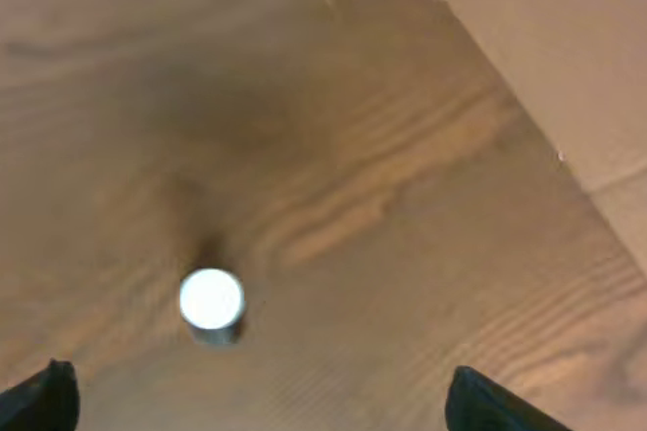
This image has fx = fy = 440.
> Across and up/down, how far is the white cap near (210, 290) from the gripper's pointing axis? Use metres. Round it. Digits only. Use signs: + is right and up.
-0.03, -0.05
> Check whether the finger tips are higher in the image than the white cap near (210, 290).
no
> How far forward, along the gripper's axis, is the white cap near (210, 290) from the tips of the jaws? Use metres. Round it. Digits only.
0.13
